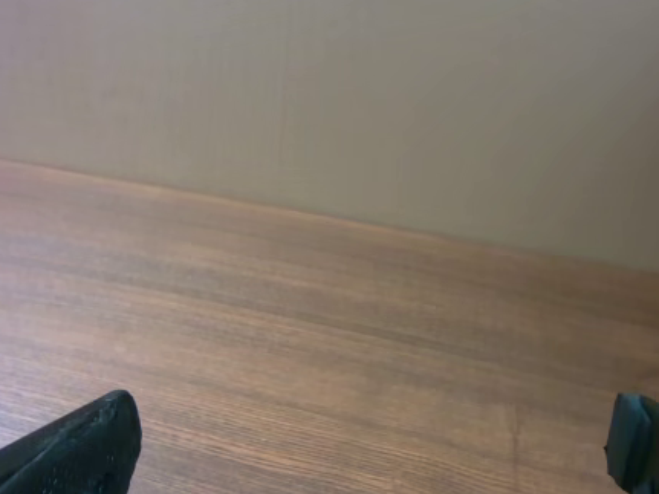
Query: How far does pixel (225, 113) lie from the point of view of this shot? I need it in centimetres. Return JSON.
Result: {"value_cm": 63.6}
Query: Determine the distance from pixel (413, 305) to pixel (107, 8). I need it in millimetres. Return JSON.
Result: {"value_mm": 511}
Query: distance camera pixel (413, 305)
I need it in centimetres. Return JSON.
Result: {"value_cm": 47.7}
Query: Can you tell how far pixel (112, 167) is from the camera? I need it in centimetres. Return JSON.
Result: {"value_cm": 71.0}
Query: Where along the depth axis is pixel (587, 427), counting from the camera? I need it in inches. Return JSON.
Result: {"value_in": 13.6}
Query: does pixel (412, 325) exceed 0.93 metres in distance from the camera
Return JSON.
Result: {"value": false}
